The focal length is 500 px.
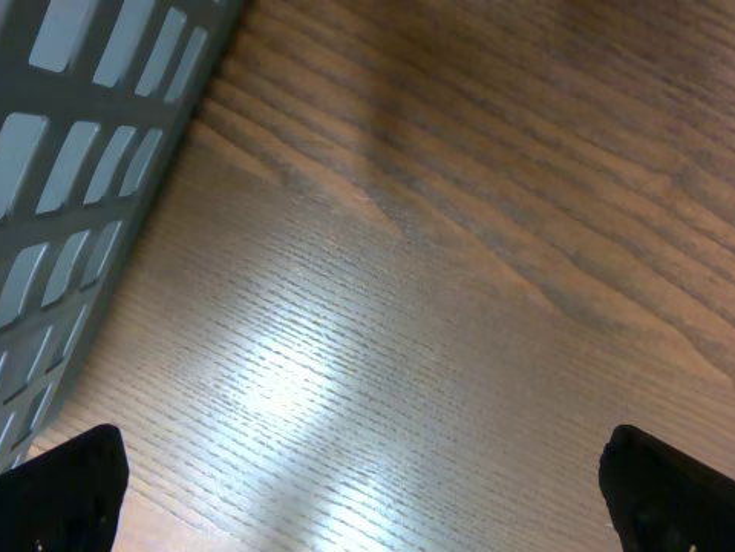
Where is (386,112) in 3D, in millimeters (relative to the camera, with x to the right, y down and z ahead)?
(8, -69, 212)

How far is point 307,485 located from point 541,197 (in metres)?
0.175

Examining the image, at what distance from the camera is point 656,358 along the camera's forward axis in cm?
22.1

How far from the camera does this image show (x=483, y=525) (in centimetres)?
24.2

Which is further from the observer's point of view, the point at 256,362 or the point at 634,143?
the point at 256,362

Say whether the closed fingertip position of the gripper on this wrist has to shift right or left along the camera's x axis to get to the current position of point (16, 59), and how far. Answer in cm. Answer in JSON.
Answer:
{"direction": "left", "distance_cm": 6.3}

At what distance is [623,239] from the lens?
8.41 inches

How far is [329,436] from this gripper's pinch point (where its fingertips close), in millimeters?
152

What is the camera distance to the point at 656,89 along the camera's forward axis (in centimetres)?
20.2

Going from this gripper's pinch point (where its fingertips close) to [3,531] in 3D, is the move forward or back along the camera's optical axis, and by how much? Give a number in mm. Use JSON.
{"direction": "back", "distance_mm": 30}

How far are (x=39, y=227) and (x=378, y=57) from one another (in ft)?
0.475

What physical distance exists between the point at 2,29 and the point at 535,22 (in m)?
0.186

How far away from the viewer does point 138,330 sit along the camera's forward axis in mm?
237

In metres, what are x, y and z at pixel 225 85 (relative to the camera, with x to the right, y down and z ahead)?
(-0.061, -0.083, 0.214)

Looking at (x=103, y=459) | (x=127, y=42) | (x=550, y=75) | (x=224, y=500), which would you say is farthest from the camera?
(x=224, y=500)

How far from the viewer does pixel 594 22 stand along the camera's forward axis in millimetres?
200

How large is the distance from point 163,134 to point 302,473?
16.8cm

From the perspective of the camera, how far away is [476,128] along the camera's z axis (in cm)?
21.0

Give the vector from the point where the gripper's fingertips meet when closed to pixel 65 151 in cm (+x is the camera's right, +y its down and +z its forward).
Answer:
(-7.2, -6.4, 2.5)

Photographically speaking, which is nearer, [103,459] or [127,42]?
[103,459]

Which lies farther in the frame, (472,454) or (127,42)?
(472,454)

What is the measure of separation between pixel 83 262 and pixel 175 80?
68mm

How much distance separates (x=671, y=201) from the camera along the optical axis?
8.25 inches

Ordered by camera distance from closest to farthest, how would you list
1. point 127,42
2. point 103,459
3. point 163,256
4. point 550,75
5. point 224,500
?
point 103,459 → point 127,42 → point 550,75 → point 163,256 → point 224,500

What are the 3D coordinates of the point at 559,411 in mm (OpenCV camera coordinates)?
(88, 62, 229)

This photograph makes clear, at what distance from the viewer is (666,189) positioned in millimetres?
209

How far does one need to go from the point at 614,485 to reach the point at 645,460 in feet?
0.043
